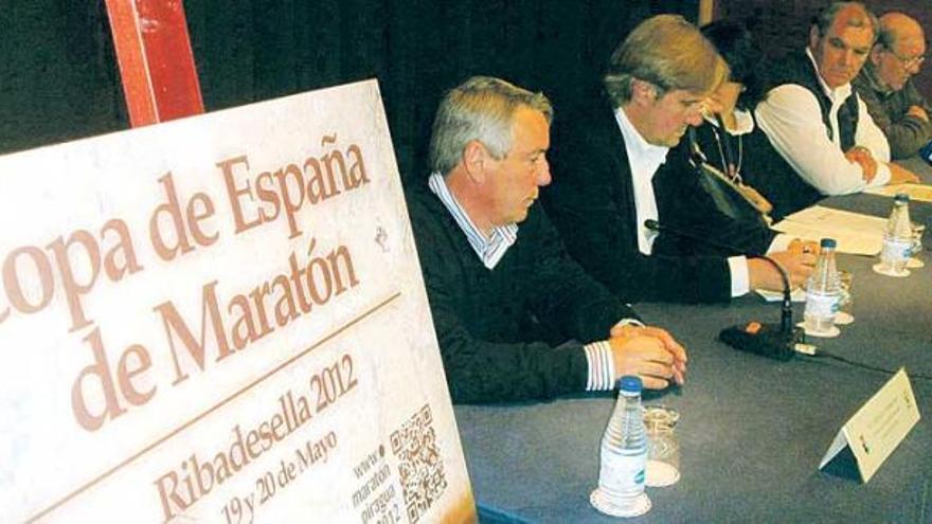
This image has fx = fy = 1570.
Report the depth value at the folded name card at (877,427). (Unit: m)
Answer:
2.389 metres.
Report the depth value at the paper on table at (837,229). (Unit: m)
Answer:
3.539 metres.
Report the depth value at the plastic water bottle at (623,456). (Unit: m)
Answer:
2.210 metres.
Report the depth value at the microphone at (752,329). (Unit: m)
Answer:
2.772 metres.
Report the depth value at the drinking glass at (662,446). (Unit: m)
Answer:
2.365 metres.
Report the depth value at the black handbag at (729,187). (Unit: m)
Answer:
3.537 metres.
